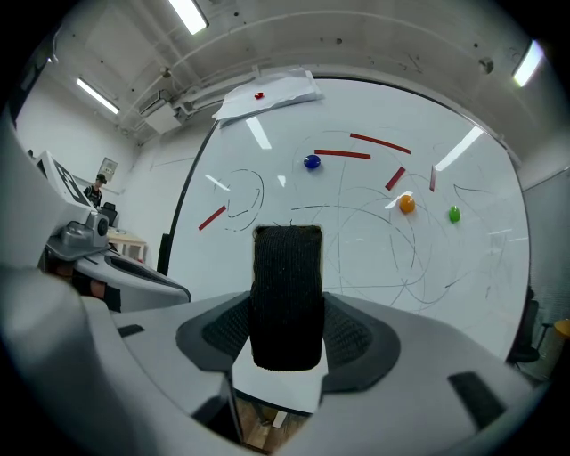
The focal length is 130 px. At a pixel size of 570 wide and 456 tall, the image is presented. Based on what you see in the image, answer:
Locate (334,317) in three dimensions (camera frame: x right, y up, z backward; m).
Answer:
(0.028, -0.054, -0.069)

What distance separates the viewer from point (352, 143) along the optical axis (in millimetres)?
222

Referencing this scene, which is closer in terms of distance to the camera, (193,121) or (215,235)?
(215,235)

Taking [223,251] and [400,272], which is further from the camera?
[223,251]

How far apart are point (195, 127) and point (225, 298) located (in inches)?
122.47

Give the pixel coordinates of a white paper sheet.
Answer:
[268, 97]

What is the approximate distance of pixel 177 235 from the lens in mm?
274

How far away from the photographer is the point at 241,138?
287 mm

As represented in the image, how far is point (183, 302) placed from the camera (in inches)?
3.96

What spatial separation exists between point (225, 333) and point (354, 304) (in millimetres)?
72

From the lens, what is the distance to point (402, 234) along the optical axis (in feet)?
0.573

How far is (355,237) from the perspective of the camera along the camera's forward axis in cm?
19.1

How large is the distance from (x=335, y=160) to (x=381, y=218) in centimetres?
12.9

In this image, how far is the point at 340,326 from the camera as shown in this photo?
0.062 metres

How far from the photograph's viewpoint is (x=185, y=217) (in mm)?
277

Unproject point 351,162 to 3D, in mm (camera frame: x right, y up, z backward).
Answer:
(115, 116, -215)

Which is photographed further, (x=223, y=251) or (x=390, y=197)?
(x=223, y=251)

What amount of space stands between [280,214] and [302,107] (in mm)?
285
